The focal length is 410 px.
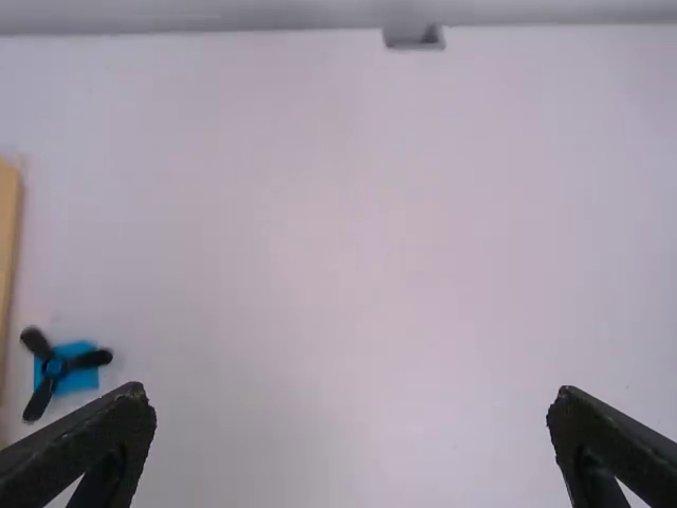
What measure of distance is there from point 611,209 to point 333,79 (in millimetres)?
291

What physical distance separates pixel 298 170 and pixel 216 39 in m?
0.163

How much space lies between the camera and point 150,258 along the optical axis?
31.5 centimetres

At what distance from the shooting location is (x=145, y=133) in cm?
35.0

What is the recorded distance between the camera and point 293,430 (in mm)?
288

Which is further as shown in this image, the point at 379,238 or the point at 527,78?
the point at 527,78

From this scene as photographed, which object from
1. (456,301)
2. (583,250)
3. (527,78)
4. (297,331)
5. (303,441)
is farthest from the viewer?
(527,78)

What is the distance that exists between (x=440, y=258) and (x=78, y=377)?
0.277 m

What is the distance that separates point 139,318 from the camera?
0.982 ft

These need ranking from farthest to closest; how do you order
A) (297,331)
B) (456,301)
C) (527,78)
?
(527,78), (456,301), (297,331)

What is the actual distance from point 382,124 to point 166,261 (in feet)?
0.736

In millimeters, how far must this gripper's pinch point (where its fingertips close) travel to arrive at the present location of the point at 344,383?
216

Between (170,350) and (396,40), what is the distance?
1.202 feet

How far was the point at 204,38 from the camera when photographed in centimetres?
39.2

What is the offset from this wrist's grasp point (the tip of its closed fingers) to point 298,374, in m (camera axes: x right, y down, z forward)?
(-0.036, 0.050, 0.206)

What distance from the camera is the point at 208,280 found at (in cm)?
31.5

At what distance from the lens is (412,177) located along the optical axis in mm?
369

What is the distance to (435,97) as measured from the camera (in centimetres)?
40.4

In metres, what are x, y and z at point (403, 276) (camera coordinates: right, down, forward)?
(0.045, 0.015, 0.337)

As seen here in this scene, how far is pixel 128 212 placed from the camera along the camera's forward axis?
325 mm

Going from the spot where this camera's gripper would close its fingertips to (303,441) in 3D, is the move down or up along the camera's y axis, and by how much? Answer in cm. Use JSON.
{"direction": "down", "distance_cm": 9.3}

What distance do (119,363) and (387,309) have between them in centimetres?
19.9

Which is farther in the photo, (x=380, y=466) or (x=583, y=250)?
(x=583, y=250)

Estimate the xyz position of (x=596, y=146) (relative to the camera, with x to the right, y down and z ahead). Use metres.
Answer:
(0.248, -0.111, 0.409)

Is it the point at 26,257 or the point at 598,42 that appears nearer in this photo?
the point at 26,257

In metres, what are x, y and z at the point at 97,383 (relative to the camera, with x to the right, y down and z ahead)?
(-0.171, 0.086, 0.281)

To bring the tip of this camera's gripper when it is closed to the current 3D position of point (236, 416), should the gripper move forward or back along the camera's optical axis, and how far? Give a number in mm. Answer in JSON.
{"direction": "forward", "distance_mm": 192}
